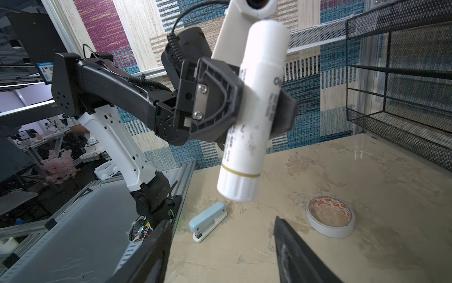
Suppose the robot is aiming for the glue stick at (254, 110) but is positioned above the tape roll at (329, 220) by mistake. To fix this, should it move left or right? left
From the camera's view, which side of the tape roll at (329, 220) should I push, right or left, to slide it toward the glue stick at (254, 110)? right
Which would a lidar pulse from the camera bounce back from sooner: the glue stick at (254, 110) or the tape roll at (329, 220)? the glue stick
Would the tape roll at (329, 220) lead if the glue stick at (254, 110) and the tape roll at (329, 220) got reeled in toward the camera together? no
